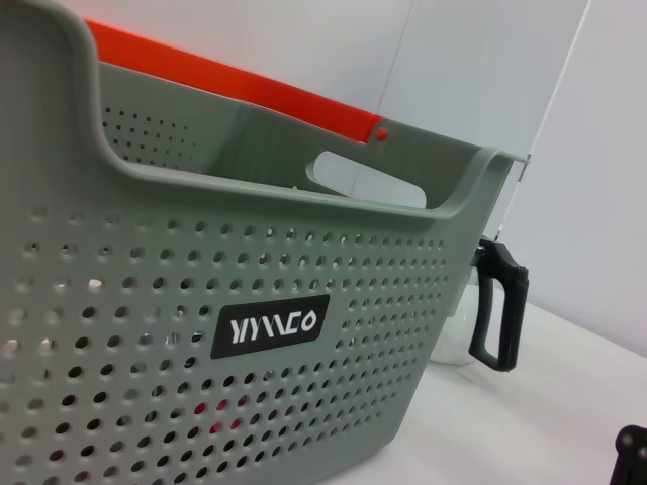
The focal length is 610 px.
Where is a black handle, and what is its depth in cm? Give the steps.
Location: (495, 263)
Edge pixels: (495, 370), (503, 245)
Size in pixels = sqrt((503 - 495)**2 + (370 - 245)**2) = 125 px
Real size ~ 10.8 cm
Depth = focal length * real size / size in pixels = 610 * 10.8 / 125 = 52.7 cm
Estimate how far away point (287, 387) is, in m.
0.266
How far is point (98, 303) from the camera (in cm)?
18.9
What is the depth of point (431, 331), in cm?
35.3
